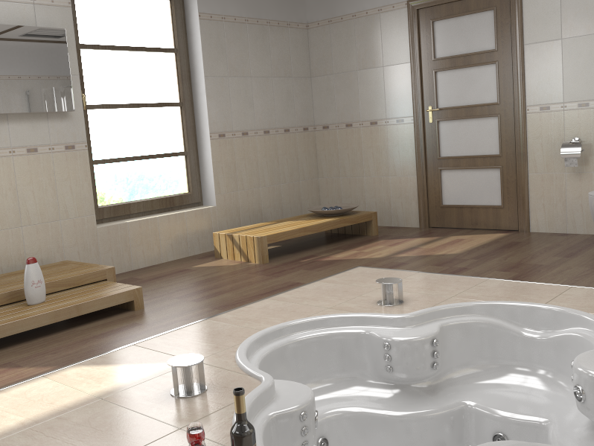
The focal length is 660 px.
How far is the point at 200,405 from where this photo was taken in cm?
253

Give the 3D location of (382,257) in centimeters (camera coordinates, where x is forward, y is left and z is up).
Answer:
(513, -66, -26)

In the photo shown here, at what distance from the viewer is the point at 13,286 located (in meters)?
3.97

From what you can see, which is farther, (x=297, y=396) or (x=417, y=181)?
(x=417, y=181)

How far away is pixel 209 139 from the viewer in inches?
235

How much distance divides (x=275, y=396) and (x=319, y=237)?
371 centimetres

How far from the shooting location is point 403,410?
329 centimetres

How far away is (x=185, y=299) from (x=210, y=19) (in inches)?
113

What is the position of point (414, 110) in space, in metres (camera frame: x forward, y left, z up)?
(6.26, -1.10, 1.06)

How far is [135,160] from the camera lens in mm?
5557

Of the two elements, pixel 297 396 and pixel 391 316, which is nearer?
pixel 297 396

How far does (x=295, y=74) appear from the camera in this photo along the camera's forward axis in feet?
22.4

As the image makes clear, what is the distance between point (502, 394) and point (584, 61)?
3071 mm

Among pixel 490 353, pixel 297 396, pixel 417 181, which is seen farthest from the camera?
pixel 417 181

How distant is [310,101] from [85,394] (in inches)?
191

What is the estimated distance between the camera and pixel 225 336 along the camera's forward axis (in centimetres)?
338

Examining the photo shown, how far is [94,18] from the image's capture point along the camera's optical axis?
17.2 ft

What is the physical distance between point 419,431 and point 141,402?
142cm

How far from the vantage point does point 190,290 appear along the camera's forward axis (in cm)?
448

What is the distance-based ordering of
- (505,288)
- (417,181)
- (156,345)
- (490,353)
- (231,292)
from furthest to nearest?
(417,181), (231,292), (505,288), (490,353), (156,345)

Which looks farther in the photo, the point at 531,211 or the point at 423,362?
the point at 531,211

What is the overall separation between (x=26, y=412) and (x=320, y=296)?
1.94 meters

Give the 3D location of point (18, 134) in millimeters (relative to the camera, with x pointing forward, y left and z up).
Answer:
(4597, 1975, 628)
